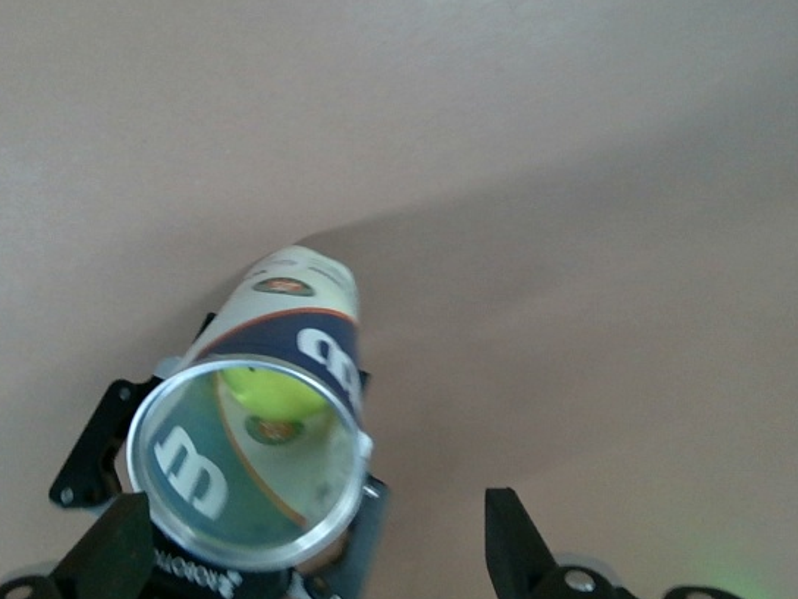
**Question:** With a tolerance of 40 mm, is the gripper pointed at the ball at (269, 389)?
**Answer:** yes

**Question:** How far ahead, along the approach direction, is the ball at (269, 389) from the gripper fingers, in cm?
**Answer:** 7.4

